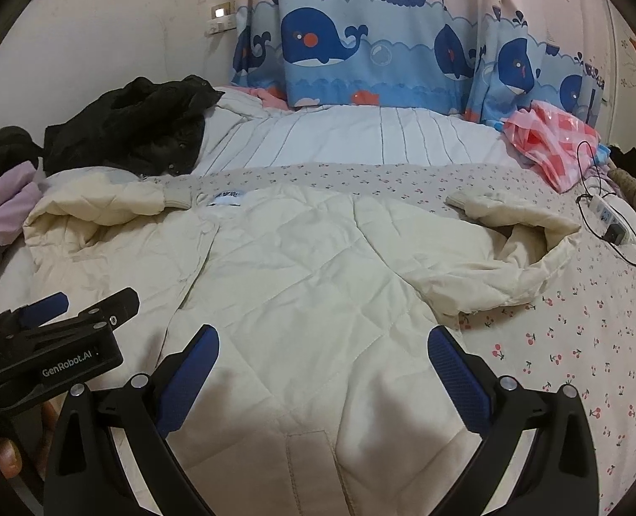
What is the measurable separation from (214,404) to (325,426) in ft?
0.26

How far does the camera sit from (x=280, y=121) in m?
0.66

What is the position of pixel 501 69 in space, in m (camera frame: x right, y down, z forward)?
(0.608, -0.624, 0.511)

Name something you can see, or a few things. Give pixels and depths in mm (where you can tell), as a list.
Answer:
- power strip (611, 220)
- jacket (306, 284): 239 mm

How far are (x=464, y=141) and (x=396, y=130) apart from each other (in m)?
0.19

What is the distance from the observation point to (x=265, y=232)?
31.7cm

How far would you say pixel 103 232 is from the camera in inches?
13.11

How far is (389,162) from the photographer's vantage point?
1.701 feet

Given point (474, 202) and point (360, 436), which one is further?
point (474, 202)

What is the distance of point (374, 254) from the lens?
10.45 inches

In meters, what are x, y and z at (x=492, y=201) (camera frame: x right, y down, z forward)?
(0.236, -0.076, 0.284)

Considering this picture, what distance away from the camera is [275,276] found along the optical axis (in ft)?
0.82

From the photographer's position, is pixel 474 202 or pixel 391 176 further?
pixel 391 176

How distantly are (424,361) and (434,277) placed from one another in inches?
2.96

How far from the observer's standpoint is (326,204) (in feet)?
1.18

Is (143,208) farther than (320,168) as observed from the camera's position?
No

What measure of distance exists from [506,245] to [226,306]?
0.32 meters

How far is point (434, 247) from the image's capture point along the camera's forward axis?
0.883 ft
